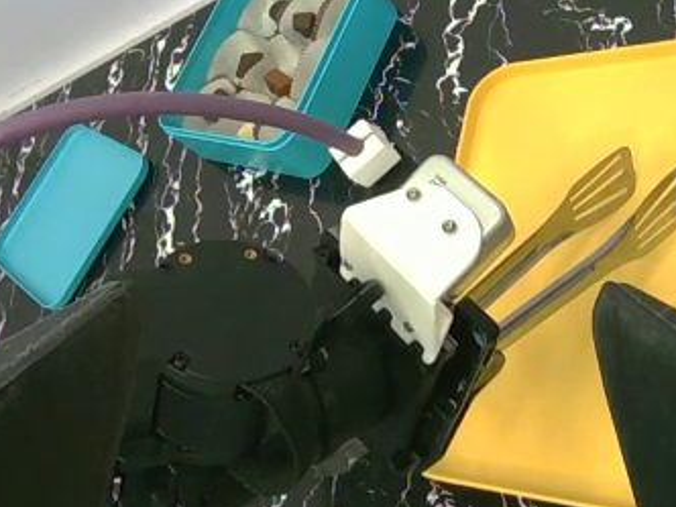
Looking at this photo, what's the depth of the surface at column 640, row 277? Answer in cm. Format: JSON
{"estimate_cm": 48.1}
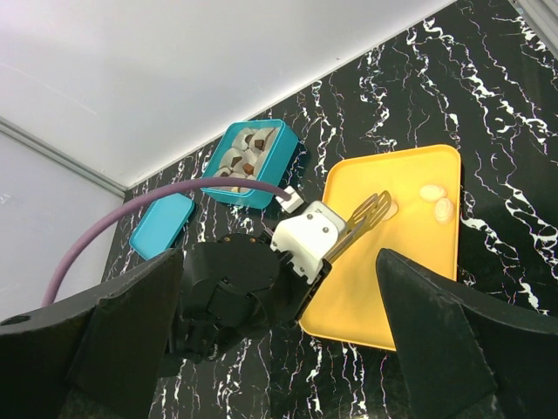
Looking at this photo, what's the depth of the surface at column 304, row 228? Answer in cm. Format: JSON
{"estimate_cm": 31.7}
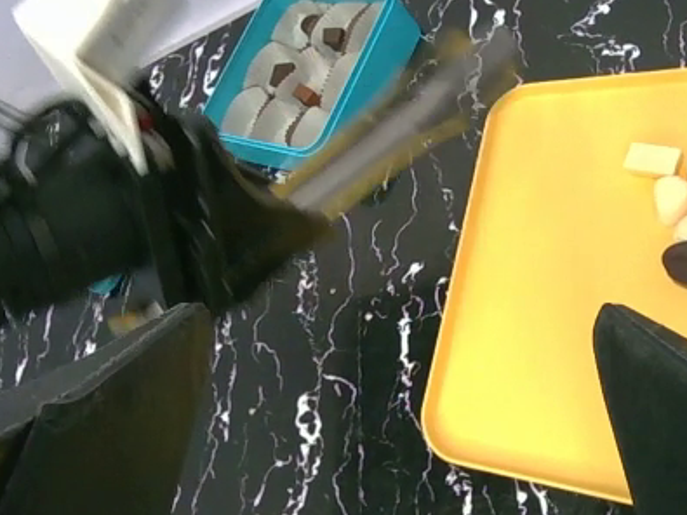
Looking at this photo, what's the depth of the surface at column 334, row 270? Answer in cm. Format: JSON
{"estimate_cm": 61.4}
